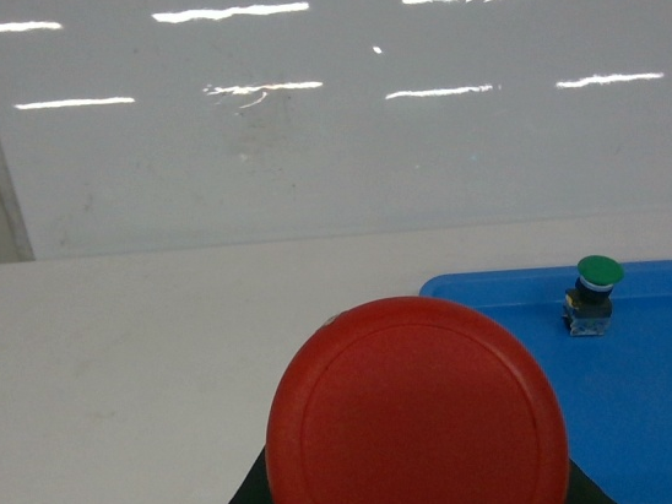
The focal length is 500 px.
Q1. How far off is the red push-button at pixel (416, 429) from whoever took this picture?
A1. 6.2 cm

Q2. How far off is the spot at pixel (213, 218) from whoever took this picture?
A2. 65.2 cm

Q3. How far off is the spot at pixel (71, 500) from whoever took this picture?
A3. 38.4 cm

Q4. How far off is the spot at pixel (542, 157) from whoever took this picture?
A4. 63.2 cm

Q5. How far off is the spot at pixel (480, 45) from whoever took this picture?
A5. 58.7 cm

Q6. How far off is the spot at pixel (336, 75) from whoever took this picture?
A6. 59.4 cm

